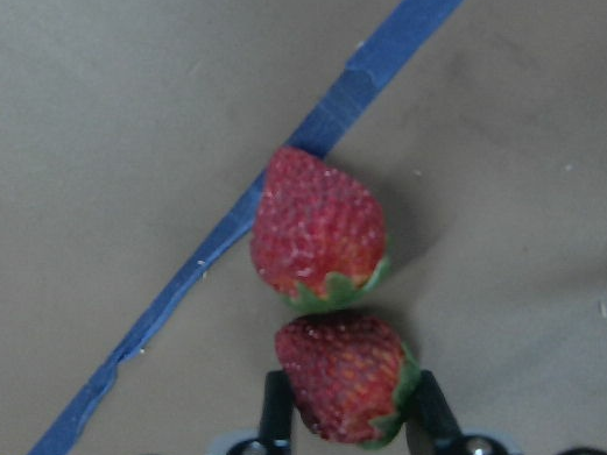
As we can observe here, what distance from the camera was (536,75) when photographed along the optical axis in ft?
0.404

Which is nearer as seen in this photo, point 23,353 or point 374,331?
point 374,331

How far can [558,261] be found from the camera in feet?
0.457

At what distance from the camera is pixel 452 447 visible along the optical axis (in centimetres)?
11.6

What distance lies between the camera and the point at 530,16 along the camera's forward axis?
11.9 centimetres

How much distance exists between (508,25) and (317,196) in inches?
2.28

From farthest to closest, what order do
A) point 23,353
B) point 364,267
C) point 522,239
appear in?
point 23,353 > point 522,239 > point 364,267

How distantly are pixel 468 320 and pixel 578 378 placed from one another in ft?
0.120

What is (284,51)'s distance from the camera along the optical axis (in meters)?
0.126

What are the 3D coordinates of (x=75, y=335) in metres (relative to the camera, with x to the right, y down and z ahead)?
(-0.067, 0.032, 0.160)

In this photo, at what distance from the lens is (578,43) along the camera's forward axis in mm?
120

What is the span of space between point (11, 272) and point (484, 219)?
0.130 meters

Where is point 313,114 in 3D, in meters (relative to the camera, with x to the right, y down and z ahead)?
(0.003, -0.027, 0.131)

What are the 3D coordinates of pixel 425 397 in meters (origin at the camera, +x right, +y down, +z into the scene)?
(0.032, 0.044, 0.141)

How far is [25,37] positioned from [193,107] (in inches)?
1.71

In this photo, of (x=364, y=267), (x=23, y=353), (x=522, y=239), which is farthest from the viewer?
(x=23, y=353)

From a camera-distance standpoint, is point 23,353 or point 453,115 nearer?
point 453,115

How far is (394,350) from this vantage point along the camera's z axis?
0.453ft

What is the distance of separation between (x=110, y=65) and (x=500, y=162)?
0.321ft

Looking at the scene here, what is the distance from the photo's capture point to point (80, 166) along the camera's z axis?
0.460 feet

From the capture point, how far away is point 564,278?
5.55 inches

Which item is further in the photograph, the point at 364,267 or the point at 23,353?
the point at 23,353
